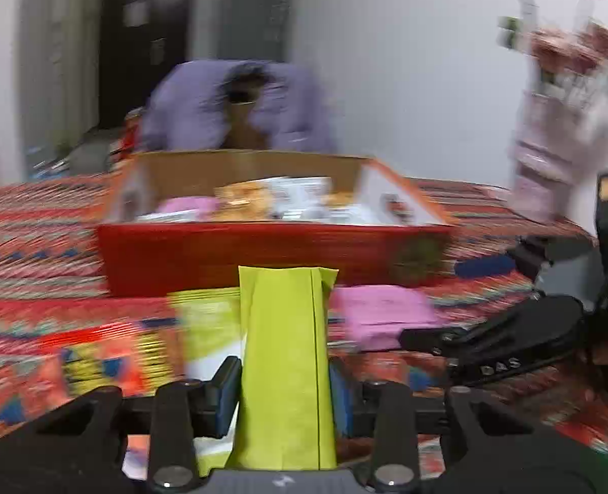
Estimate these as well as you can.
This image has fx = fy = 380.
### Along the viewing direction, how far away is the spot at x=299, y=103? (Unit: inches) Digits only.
45.6

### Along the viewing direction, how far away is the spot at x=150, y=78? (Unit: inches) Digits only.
156.8

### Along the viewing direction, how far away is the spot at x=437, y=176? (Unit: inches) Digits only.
45.8

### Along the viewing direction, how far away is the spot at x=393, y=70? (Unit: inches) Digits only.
53.7

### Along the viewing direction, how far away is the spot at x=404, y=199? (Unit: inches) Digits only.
17.4

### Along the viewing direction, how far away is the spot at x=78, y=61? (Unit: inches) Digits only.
125.9

